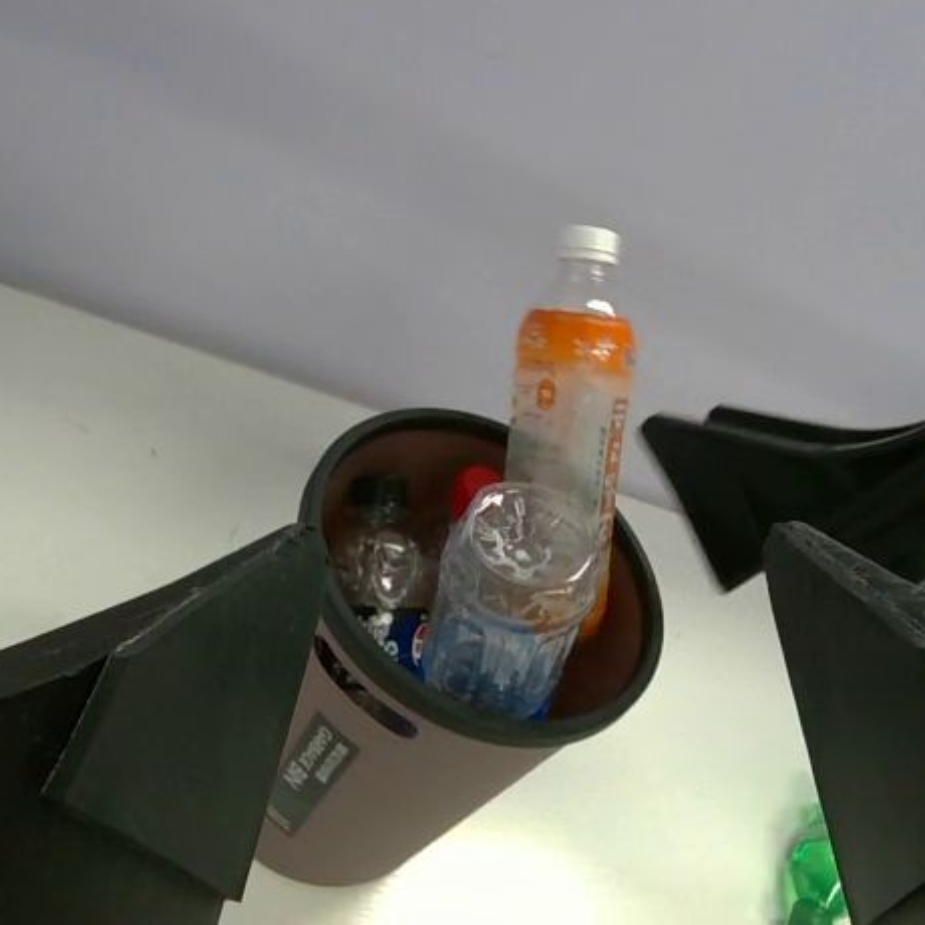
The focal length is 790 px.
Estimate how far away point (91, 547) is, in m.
0.535
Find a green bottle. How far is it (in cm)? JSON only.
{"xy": [811, 879], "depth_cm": 63.6}
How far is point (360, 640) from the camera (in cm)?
31.2
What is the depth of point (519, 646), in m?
0.301
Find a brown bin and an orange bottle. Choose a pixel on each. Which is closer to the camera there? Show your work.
Brown bin: pixel (391, 763), depth ≈ 34.8 cm
Orange bottle: pixel (574, 373), depth ≈ 39.8 cm
Comparison: 34.8 < 39.8
Closer to the camera: brown bin
